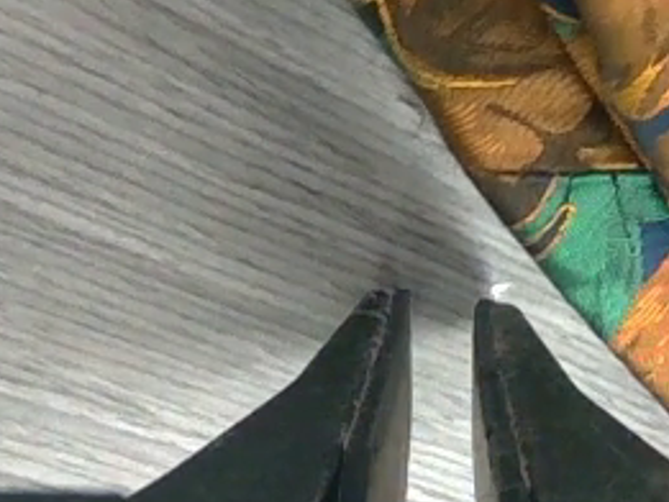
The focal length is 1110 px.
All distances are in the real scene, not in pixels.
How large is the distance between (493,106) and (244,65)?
29 millimetres

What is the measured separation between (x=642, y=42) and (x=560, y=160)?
0.026 m

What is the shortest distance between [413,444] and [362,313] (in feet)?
0.125

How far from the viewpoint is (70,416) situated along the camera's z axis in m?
0.148

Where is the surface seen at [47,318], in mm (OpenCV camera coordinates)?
(-35, 8, 141)

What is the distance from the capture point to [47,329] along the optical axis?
0.464ft

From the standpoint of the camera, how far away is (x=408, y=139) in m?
0.139

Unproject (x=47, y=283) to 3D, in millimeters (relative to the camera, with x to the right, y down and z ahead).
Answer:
(-34, 4, 138)

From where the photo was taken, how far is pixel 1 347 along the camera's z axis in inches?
5.55

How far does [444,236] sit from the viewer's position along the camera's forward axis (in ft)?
0.483

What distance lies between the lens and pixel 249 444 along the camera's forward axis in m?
0.094

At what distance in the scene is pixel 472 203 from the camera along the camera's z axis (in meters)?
0.145

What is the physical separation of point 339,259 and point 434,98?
0.089 feet

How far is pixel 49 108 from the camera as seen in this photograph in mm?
127

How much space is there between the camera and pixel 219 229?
0.139 m

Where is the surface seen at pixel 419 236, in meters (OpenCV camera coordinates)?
(0.011, -0.002, 0.146)

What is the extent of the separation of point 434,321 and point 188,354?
0.033m

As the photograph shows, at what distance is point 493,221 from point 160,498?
7.6cm
